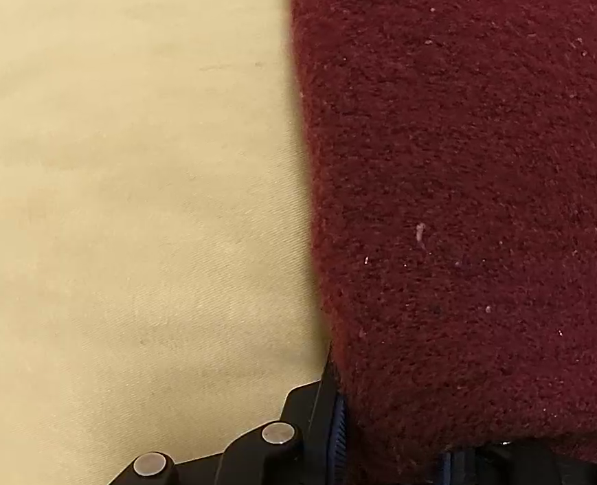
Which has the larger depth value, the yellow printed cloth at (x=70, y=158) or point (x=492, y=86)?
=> the yellow printed cloth at (x=70, y=158)
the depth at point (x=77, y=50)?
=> 0.140 m
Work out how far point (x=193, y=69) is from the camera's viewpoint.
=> 0.132 m
